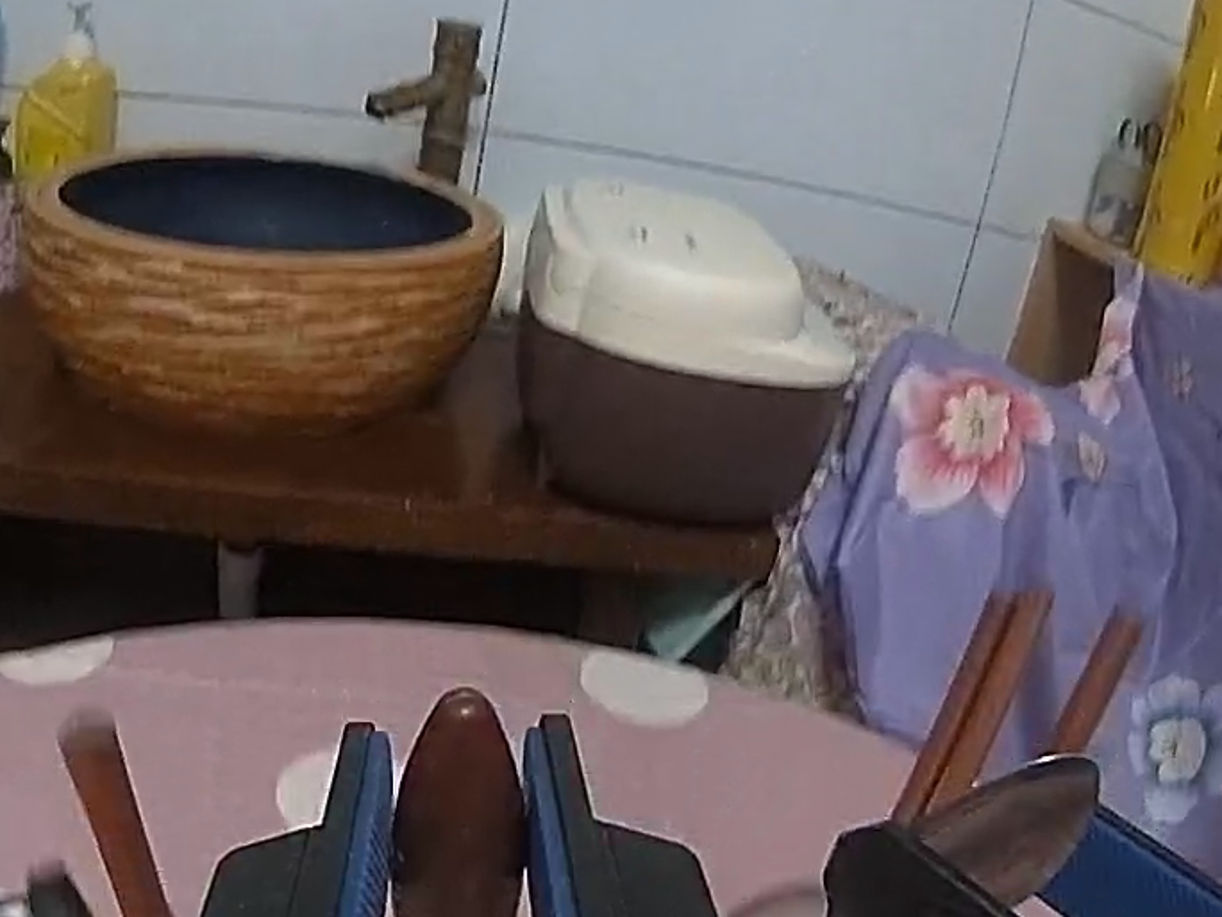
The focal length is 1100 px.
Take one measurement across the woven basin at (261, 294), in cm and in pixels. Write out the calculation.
Real span ≈ 35.2 cm
Edges: (20, 291), (495, 291)
Span in the image = 495 - 20 = 475 px
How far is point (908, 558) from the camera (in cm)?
75.3
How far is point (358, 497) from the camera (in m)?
0.723
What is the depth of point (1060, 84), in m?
1.089
